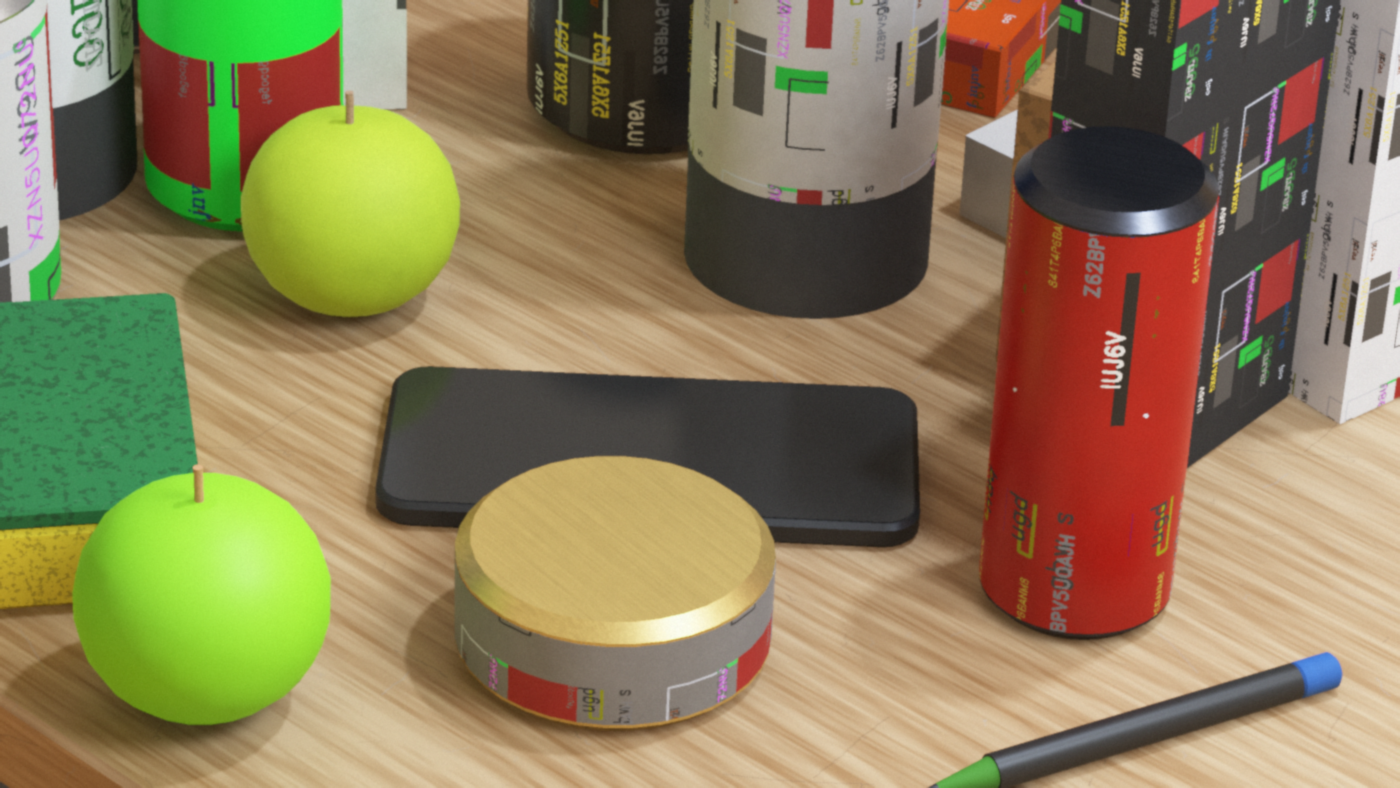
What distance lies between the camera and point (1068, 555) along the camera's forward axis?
3.684 feet

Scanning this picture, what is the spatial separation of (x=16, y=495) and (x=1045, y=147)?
288 mm

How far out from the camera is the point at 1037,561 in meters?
1.128

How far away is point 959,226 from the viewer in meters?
1.326

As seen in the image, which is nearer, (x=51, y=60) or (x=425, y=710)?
(x=425, y=710)

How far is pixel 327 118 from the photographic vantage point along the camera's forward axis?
1248mm

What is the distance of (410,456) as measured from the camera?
3.906 feet

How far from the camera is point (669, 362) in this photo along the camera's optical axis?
1.253 metres

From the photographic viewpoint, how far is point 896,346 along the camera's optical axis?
126.5 cm

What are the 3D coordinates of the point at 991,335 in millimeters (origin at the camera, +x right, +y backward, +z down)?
(88, -1272, -18)

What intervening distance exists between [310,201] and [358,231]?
0.054 ft

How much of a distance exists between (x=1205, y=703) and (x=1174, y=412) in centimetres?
7.7

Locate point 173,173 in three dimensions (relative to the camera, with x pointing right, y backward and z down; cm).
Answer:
(-16.2, -129.7, -6.8)

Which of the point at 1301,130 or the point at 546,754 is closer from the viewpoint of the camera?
the point at 546,754

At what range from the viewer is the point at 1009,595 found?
1.140 metres

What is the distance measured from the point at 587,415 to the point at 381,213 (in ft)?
0.285

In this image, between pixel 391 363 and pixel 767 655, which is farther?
pixel 391 363
